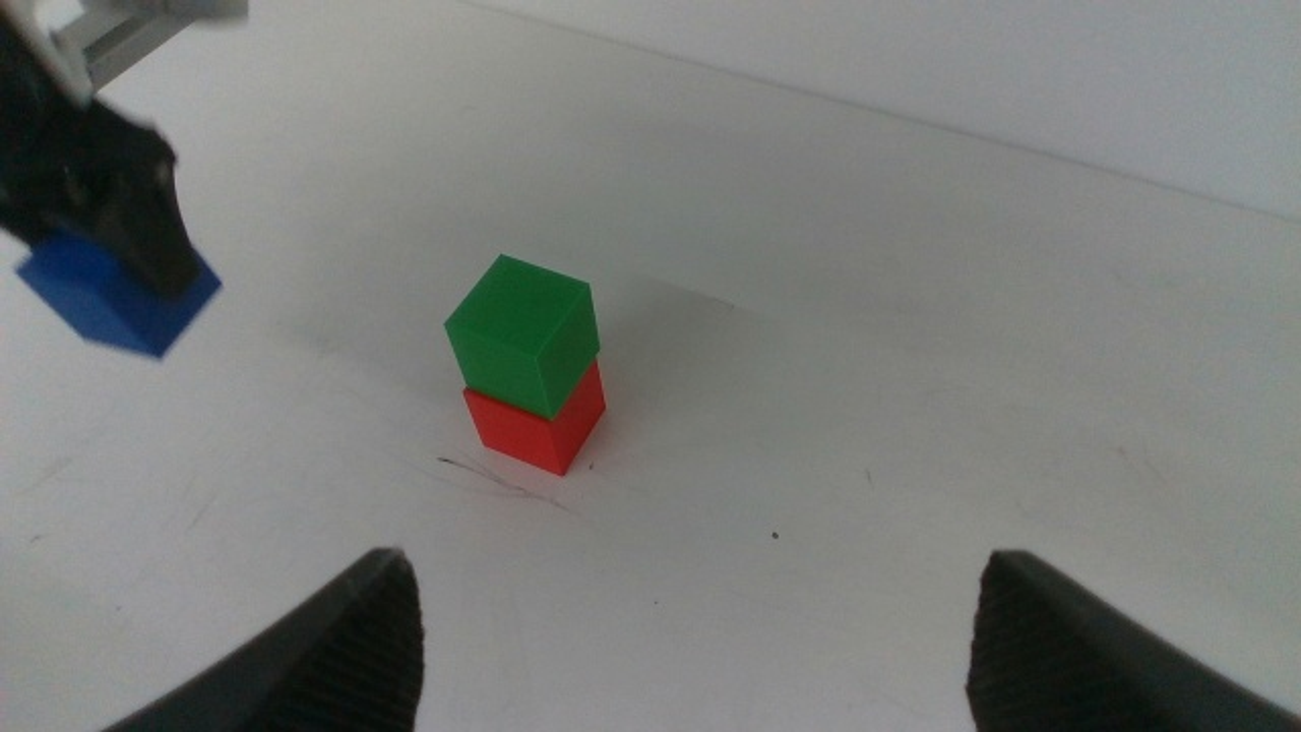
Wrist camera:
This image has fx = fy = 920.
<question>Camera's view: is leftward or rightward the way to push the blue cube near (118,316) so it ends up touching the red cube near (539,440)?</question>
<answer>rightward</answer>
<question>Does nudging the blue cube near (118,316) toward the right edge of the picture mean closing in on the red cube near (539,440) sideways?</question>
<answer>yes</answer>
